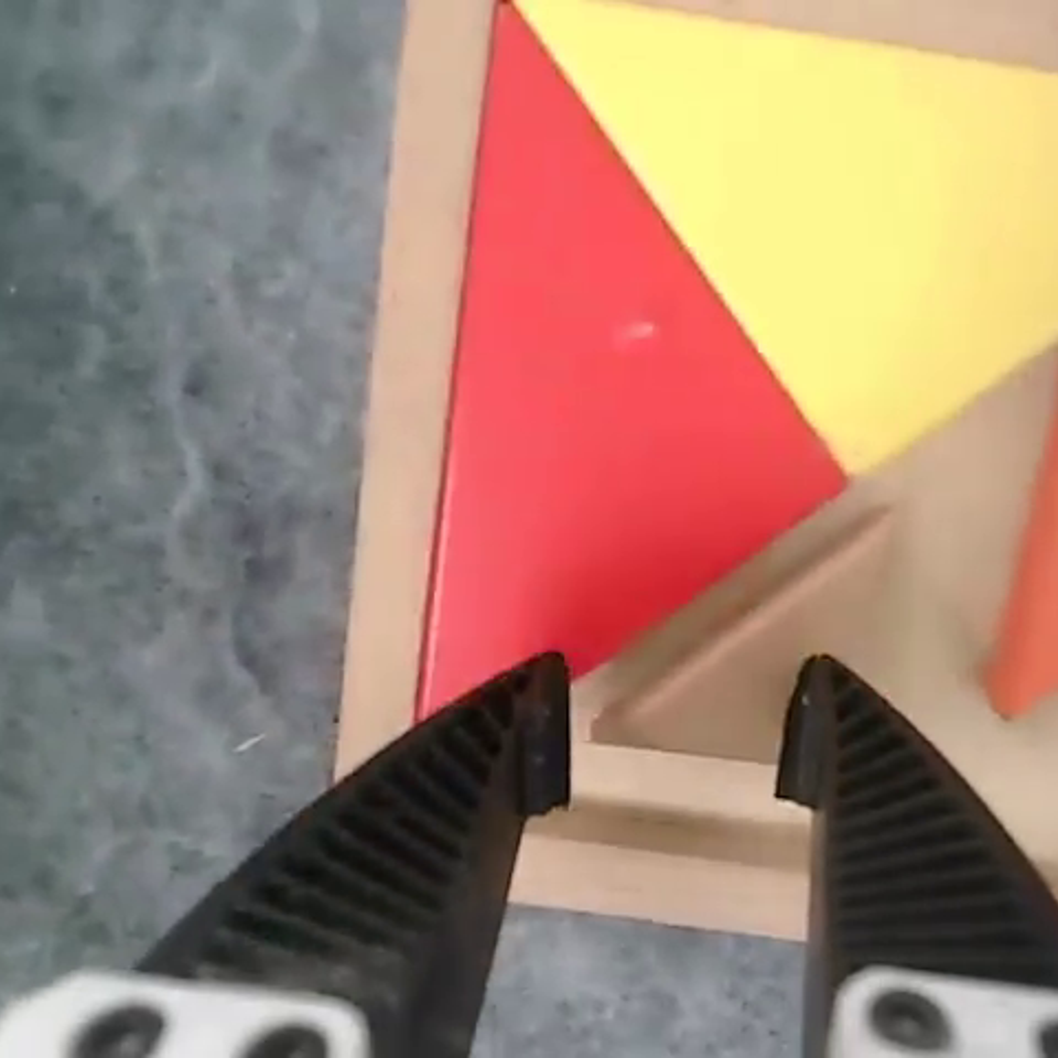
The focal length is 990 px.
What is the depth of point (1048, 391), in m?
0.126
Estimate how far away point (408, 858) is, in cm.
9.0
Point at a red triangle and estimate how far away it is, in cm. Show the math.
Location: (598, 441)
Edge pixels: (454, 359), (787, 395)
Apparent size = sqrt((787 - 454)**2 + (395 - 359)**2) = 335 px
Real size ~ 4.0 cm
Depth = focal length * real size / apparent size = 990 * 4.0 / 335 = 11.8 cm
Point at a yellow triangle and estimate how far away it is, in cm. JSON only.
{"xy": [904, 199], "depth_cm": 11.6}
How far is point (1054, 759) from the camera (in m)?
0.135
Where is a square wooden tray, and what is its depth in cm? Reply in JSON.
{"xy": [408, 400], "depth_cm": 12.0}
